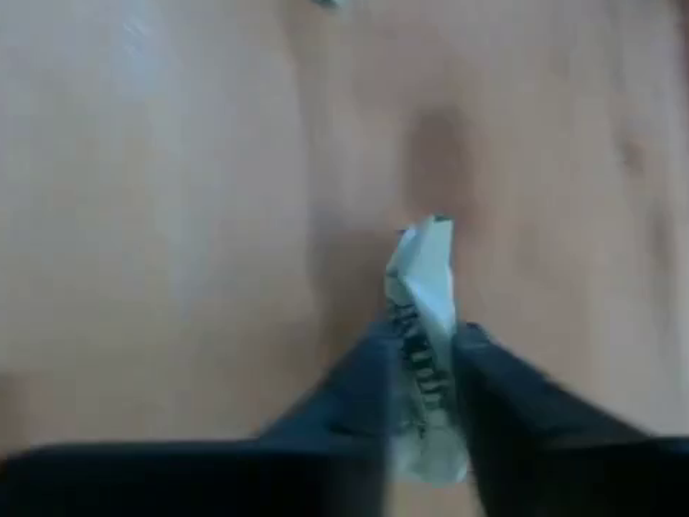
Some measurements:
Prompt: Camera distance of point (424, 338) (cm)?
Response: Approximately 8.8 cm

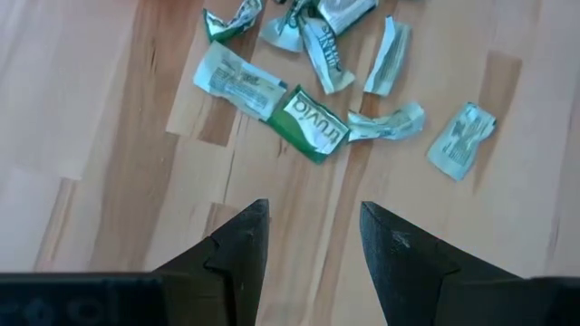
Prompt: Camera distance of point (198, 37) (cm)?
Response: Approximately 21.3 cm

